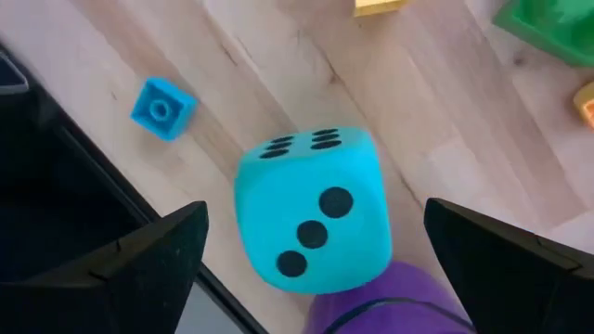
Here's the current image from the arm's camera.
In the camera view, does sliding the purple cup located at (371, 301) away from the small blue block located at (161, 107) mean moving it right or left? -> right
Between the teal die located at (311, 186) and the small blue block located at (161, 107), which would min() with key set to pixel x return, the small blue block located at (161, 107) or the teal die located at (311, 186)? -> the small blue block
